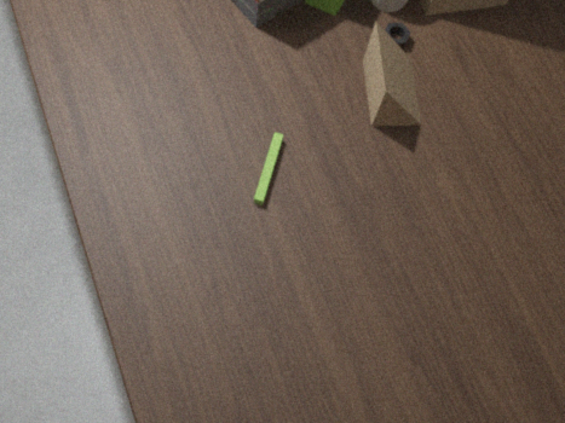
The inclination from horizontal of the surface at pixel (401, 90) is 54°.
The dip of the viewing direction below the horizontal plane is 68°.
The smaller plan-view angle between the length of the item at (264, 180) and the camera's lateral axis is 75°.
